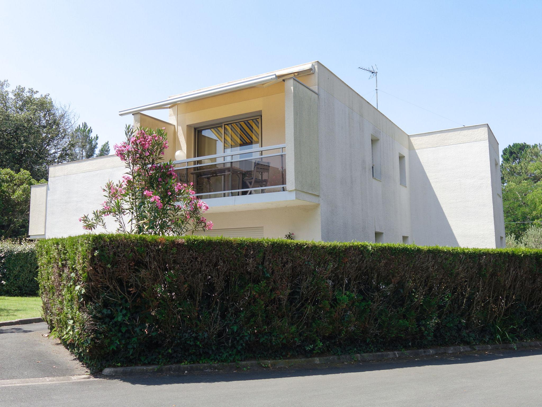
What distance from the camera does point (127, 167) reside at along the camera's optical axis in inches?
469

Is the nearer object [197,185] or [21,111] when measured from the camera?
[197,185]

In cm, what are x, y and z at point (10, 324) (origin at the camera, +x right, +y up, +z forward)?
(-653, -303, 1176)

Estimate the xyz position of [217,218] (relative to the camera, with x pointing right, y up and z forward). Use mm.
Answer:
(-1685, -479, 14719)

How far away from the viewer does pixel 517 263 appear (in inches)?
472

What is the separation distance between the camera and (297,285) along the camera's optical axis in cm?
905

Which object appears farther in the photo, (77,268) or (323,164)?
(323,164)

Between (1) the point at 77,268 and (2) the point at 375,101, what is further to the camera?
(2) the point at 375,101

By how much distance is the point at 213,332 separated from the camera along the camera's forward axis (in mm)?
8148

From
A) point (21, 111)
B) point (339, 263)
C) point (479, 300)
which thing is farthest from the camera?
point (21, 111)

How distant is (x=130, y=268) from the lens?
783 cm

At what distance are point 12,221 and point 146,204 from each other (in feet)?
90.7

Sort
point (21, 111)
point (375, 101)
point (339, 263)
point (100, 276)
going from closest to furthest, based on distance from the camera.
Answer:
point (100, 276) < point (339, 263) < point (375, 101) < point (21, 111)

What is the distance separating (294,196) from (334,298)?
3545mm

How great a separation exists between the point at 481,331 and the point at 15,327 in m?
11.4

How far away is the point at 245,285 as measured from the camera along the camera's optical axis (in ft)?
28.0

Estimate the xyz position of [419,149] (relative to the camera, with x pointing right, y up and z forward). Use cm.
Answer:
(626, 229, 1972)

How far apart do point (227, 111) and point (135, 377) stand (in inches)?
388

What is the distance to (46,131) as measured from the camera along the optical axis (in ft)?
138

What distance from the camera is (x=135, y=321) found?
25.4 feet

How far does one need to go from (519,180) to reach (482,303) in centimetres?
5697

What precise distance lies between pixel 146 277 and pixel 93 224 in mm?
4180

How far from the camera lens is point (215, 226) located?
1473 cm
